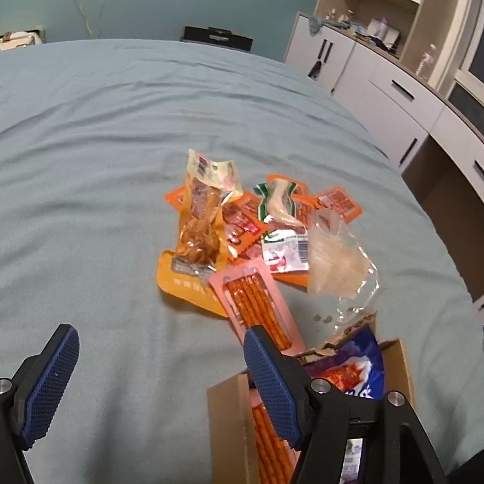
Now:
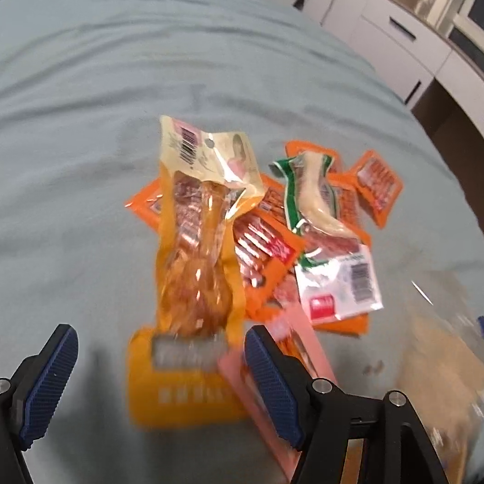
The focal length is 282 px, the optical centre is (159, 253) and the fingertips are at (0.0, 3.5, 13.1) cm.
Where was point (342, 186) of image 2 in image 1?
[303, 202]
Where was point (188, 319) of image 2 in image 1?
[193, 249]
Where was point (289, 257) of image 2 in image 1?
[257, 232]
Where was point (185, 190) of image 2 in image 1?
[197, 188]
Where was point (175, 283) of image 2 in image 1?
[188, 230]
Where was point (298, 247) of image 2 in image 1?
[263, 228]
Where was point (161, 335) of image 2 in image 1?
[177, 256]
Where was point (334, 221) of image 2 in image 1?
[289, 216]
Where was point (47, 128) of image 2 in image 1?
[116, 148]
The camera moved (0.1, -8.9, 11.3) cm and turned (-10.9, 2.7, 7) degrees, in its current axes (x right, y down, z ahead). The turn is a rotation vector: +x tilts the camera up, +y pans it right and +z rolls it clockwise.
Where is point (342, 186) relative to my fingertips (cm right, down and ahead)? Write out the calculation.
Same point in image 1: (303, 202)
Lens distortion: too large to triangulate
Depth by eye ≈ 20.4 cm
Right of the camera ≈ 16.0 cm
Down from the camera ≈ -5.9 cm
Offset = (right, down, depth) - fingertips = (16.0, -5.9, 20.4) - (0.0, 3.5, 13.1) = (16.0, -9.4, 7.3) cm
Between the fingers? no
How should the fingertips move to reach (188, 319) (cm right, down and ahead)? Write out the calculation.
Same point in image 1: (193, 249)
Lens distortion: small
Without the rotation = (193, 249) rotated by (10.9, -2.7, -7) degrees = (176, 191)
Disparity in y = 191 - 319 = -128 px
Pixels from centre = 191 - 253 = -62 px
Depth = (focal length × move down - pixels from centre × move ahead) / disparity = (282 × (-8.9) - (-62) × 11.3) / (-128) = (-2509.8 - (-700.6)) / (-128) = -1809.2 / (-128) = 14.1 cm
Right of the camera = (x - centre x) × depth / focal length = (188 - 159) × 14.1 / 282 = 1.4 cm
Down from the camera = (y - centre y) × depth / focal length = (319 - 253) × 14.1 / 282 = 3.3 cm
Offset = (right, down, depth) - fingertips = (1.4, 3.3, 14.1) - (0.0, 3.5, 13.1) = (1.4, -0.2, 1.0) cm
Between the fingers? maybe
